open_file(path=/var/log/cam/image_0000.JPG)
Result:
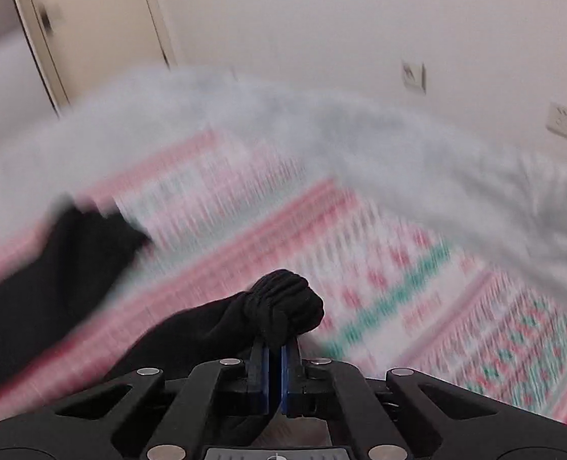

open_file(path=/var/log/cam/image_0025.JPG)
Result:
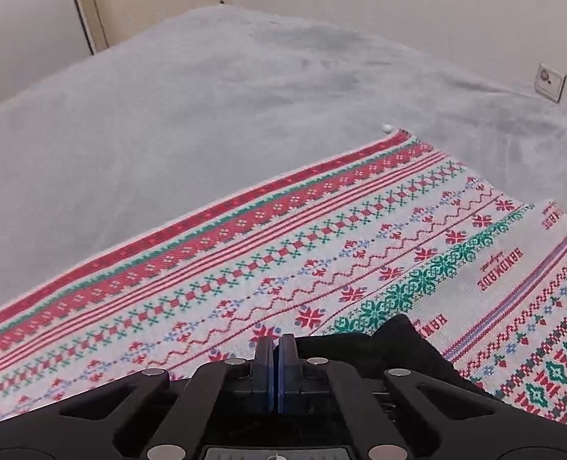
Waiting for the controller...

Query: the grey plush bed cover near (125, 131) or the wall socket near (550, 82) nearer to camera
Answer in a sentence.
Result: I'd say the grey plush bed cover.
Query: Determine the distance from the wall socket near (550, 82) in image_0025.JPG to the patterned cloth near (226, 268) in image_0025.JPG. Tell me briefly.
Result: Estimated: 101.4cm.
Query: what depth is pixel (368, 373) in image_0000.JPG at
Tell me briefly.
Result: Somewhere near 21.8cm.
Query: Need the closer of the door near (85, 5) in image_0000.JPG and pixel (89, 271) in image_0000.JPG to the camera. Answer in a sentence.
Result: That would be pixel (89, 271) in image_0000.JPG.
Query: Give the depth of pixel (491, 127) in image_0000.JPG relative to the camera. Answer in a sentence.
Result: Its depth is about 97.2cm.
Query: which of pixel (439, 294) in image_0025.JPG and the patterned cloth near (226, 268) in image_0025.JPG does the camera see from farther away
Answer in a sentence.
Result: That would be the patterned cloth near (226, 268) in image_0025.JPG.
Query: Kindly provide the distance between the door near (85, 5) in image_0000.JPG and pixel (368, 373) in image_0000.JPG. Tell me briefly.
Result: ~248.0cm
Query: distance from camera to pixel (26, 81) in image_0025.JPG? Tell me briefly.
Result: Looks like 127.1cm.
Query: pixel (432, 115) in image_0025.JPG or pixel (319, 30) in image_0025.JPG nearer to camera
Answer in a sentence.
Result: Pixel (432, 115) in image_0025.JPG sits closer.
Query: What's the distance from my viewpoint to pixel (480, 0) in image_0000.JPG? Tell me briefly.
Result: 76.9cm.
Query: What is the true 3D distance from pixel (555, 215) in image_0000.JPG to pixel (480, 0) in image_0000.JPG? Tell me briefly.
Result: Straight line: 81.5cm.
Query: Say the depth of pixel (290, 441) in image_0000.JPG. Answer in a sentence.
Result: I'd say 17.1cm.
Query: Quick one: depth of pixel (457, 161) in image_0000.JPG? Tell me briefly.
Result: Depth: 37.1cm.
